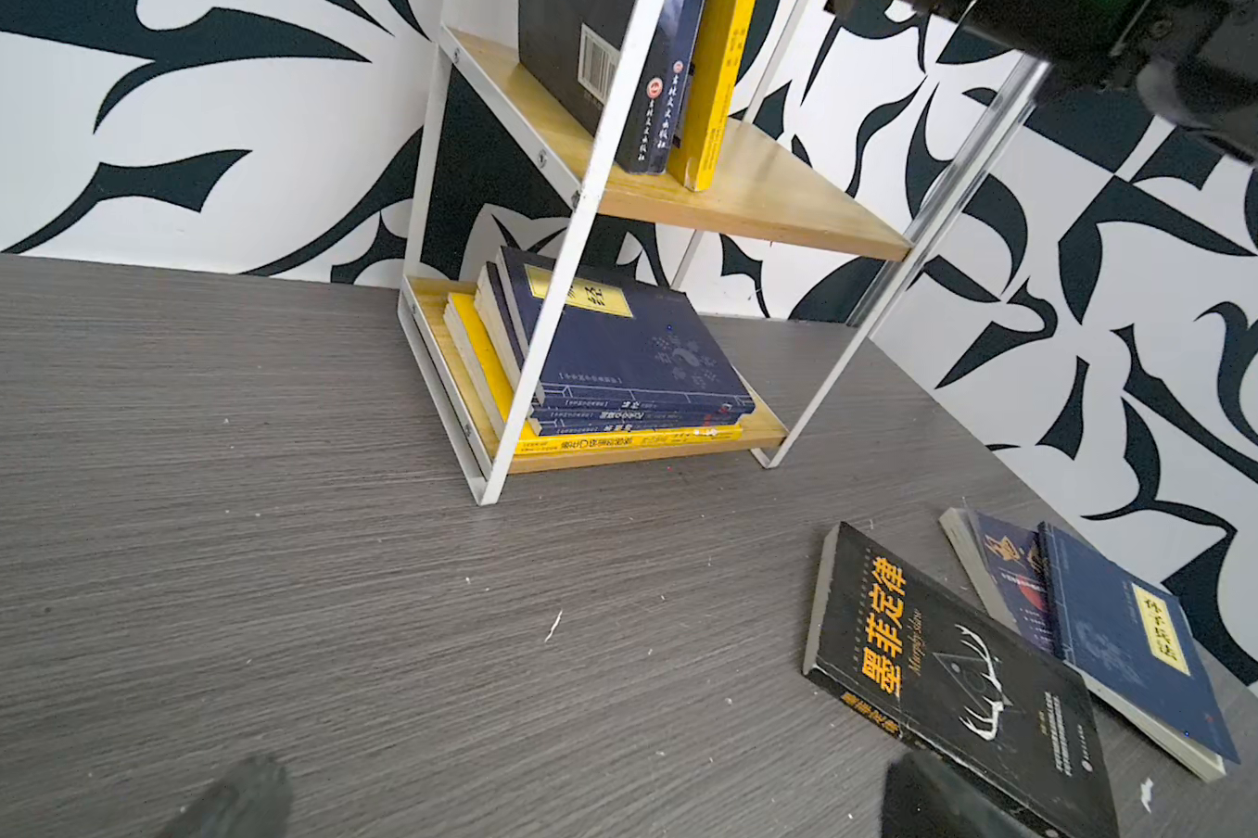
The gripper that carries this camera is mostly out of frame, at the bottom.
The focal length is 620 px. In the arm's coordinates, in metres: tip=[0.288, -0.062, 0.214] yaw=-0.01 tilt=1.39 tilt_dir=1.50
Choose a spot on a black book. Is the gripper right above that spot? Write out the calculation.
Black book: at (959, 687)
Where the gripper would land: below the picture
Offset right in the picture ≈ 0.348 m
Offset up in the picture ≈ 0.196 m
Picture right, in the arm's axes = (cos(yaw), sin(yaw)) = (cos(-0.01), sin(-0.01)) = (1.000, -0.010)
Picture up, in the arm's axes = (-sin(yaw), cos(yaw)) = (0.010, 1.000)
Move = offset right * picture right + offset up * picture up = 0.348 * (1.000, -0.010) + 0.196 * (0.010, 1.000) = (0.350, 0.193) m
New position = tip + move = (0.288, -0.062) + (0.350, 0.193) = (0.638, 0.131) m
Length of the move = sqrt(0.350^2 + 0.193^2) = 0.400 m
Lined up (within 0.02 m)? 0.400 >= 0.02, so no
